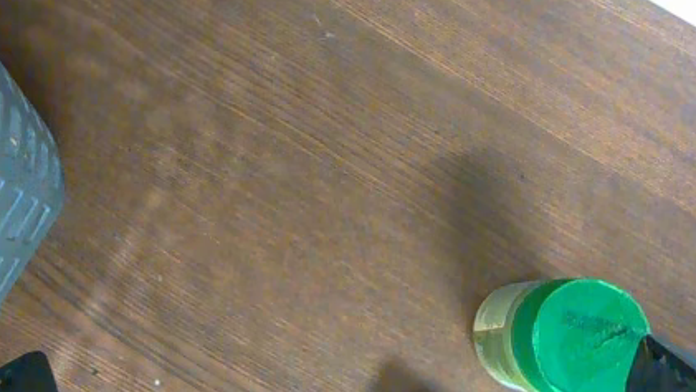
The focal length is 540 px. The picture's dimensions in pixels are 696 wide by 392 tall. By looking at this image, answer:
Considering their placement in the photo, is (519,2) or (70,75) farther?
(519,2)

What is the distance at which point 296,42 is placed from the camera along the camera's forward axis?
1.250 feet

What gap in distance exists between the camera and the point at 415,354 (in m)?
0.35

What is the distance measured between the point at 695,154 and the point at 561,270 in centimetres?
14.5

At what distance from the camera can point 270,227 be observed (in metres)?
0.35

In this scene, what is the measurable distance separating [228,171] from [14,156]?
0.14 m

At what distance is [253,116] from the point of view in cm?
36.5

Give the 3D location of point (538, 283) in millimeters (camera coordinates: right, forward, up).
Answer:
(108, 308, -50)

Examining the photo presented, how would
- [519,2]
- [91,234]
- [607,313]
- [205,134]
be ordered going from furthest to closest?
[519,2], [205,134], [91,234], [607,313]

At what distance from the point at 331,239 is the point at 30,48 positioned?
0.24m

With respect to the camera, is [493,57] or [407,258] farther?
[493,57]

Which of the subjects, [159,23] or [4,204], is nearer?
[4,204]

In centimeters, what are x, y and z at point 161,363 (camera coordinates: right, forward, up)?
(-11.4, 32.3, -10.2)

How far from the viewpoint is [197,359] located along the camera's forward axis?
32.6 cm

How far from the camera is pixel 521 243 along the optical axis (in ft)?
1.23

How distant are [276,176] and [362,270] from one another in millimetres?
84

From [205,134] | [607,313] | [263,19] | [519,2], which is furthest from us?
[519,2]

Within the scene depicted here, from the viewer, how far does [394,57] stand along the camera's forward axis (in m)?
0.39

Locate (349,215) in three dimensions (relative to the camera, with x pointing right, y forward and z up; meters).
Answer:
(0.001, 0.360, -0.013)

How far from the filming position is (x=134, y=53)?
1.186ft

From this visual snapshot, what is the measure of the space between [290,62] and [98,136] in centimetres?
13.9

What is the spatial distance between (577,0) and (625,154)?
0.416ft

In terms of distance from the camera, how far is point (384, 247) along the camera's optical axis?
0.36 meters
